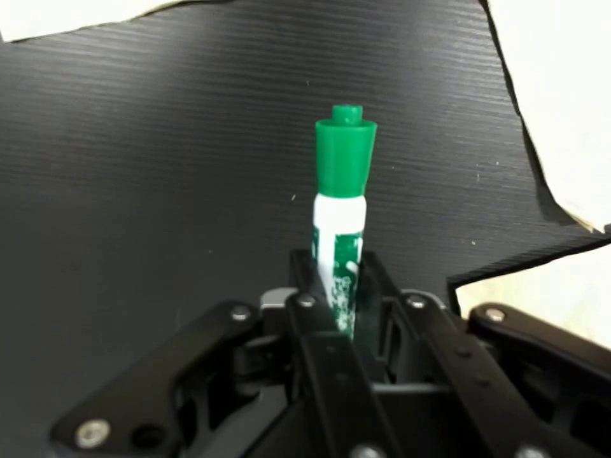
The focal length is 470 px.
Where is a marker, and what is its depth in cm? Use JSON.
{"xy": [344, 132], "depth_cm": 13.1}
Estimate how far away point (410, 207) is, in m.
0.267
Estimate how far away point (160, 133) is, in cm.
24.6
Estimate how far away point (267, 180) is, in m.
0.258
